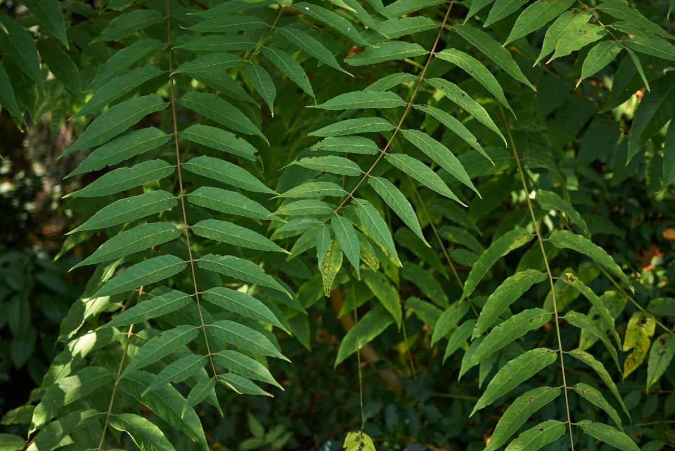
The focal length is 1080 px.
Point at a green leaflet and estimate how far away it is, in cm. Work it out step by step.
Pixel: (128, 210)
Endpoints: (67, 233), (172, 196)
Apparent size = sqrt((172 - 67)**2 + (233 - 196)**2) = 111 px
Physical size ~ 10.0 cm
Distance from the camera = focal length * physical size / apparent size = 1080 * 10.0 / 111 = 97.3 cm
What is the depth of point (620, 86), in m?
1.126
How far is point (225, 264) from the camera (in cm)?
96.0
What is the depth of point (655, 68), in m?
1.121
